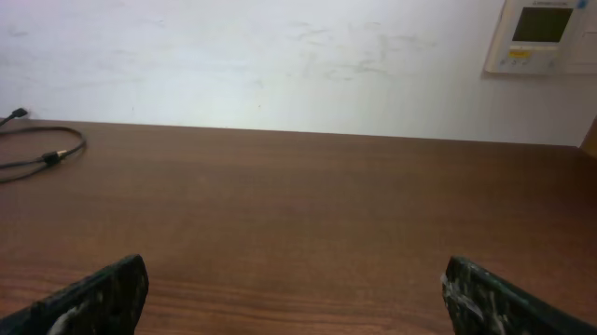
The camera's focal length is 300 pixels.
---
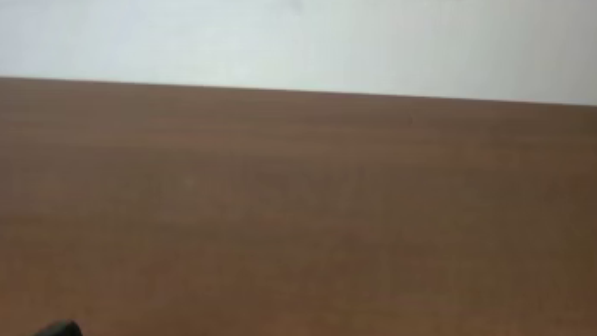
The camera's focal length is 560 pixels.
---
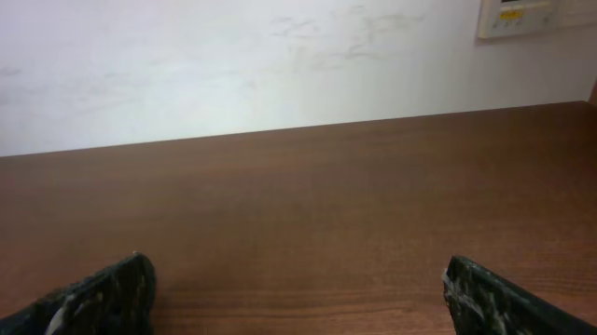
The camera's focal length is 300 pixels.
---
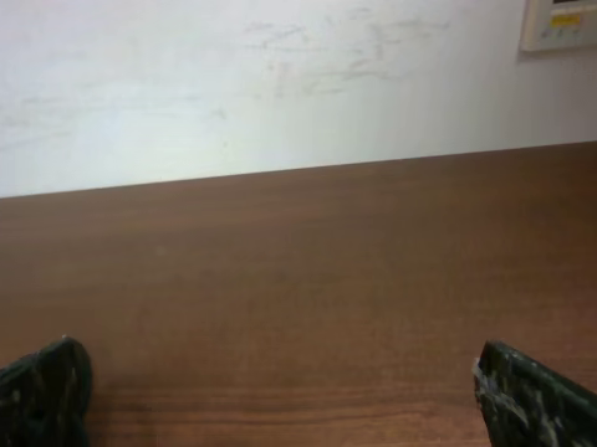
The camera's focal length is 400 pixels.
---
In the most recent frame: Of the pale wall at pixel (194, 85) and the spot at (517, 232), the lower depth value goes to the spot at (517, 232).
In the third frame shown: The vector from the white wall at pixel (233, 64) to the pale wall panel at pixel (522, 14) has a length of 20 inches.
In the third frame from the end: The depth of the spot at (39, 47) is 26 inches.
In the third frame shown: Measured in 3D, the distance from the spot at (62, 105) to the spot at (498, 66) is 34 inches.
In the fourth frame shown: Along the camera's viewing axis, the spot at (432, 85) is 23 inches out.
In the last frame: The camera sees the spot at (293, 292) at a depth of 15 inches.
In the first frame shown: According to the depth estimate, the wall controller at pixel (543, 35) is 20 inches from the camera.
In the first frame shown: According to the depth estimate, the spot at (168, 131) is 24 inches from the camera.
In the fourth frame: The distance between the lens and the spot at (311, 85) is 22 inches.
